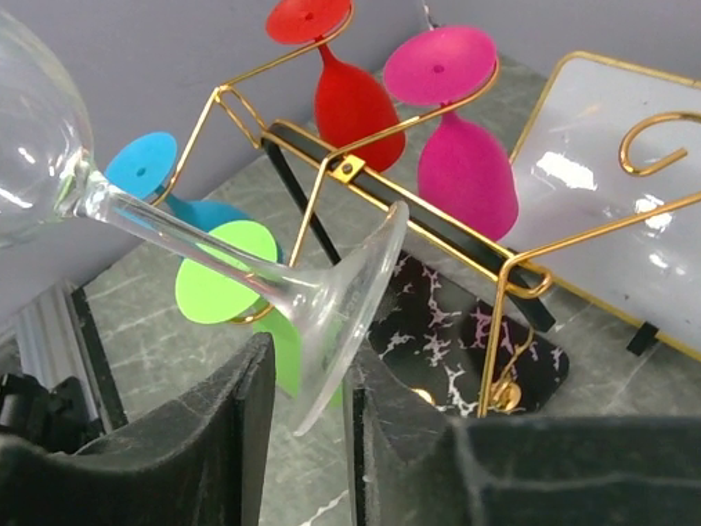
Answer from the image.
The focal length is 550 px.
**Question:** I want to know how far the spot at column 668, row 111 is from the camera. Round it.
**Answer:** 49cm

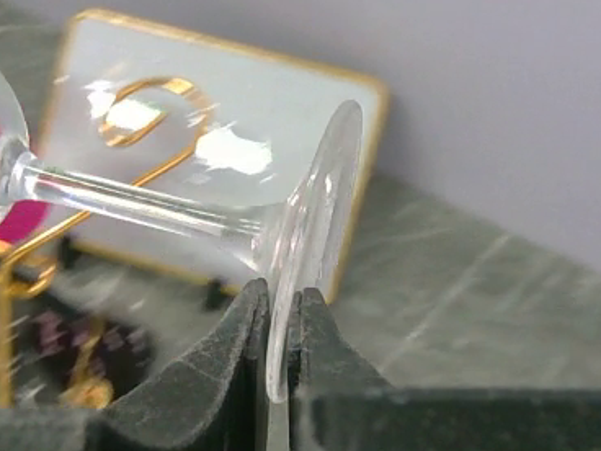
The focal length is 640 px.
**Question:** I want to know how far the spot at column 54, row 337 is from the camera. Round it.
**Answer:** 55cm

